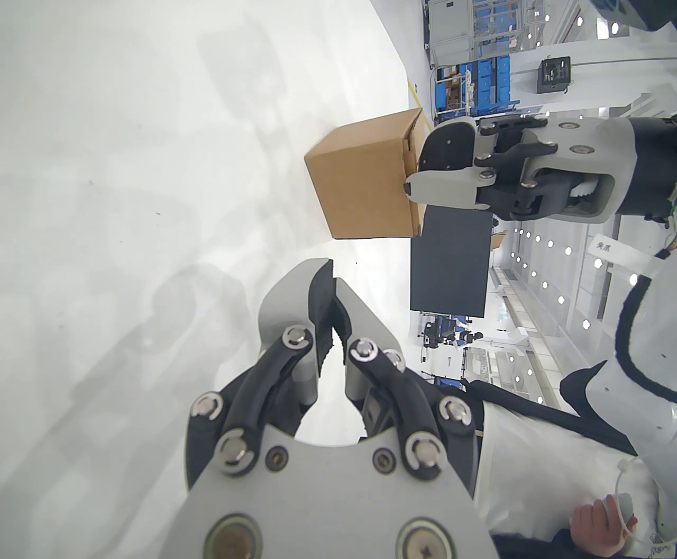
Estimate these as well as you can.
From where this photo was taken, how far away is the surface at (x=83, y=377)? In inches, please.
4 in, roughly.
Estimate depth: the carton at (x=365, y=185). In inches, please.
It's roughly 8 in from the lens.
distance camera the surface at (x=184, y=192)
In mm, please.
123 mm from the camera.
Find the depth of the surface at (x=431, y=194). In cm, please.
The surface at (x=431, y=194) sits about 18 cm away.
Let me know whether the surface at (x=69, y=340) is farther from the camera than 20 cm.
no
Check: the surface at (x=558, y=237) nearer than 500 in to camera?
yes
